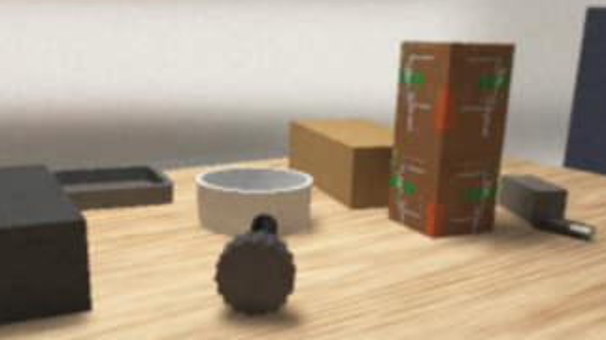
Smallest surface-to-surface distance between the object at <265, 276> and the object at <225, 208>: 4 centimetres
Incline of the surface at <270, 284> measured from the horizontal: 90°
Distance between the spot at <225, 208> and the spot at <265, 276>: 16 centimetres
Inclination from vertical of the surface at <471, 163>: 0°
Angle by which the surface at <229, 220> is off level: 86°
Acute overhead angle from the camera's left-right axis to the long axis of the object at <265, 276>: 90°
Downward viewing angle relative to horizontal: 11°
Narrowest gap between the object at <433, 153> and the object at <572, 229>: 4 centimetres
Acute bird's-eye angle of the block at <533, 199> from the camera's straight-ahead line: 10°
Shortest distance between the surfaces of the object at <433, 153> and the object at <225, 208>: 7 centimetres
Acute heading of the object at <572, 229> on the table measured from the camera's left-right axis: 47°
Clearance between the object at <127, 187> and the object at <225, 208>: 5 centimetres
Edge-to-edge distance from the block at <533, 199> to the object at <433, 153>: 5 centimetres
